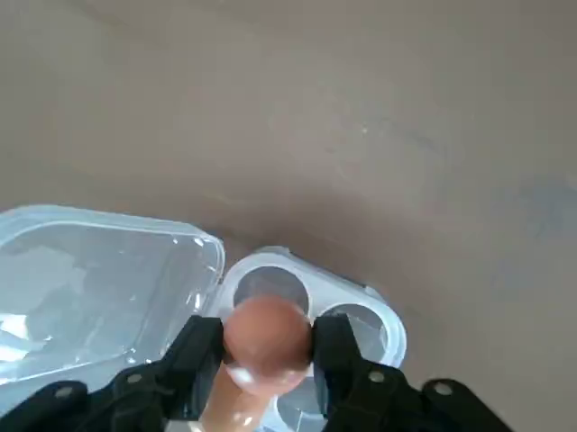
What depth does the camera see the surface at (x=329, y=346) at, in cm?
11.6

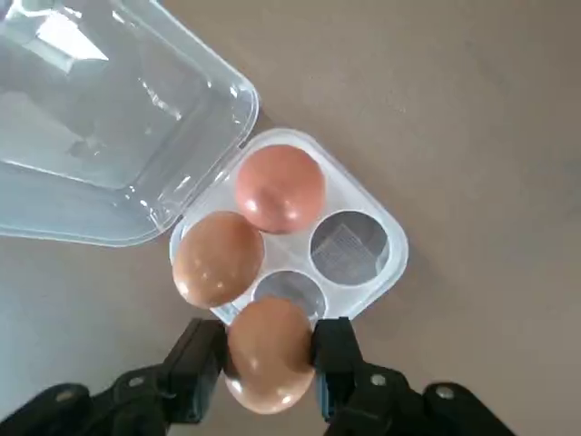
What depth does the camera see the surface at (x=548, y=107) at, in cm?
18.6

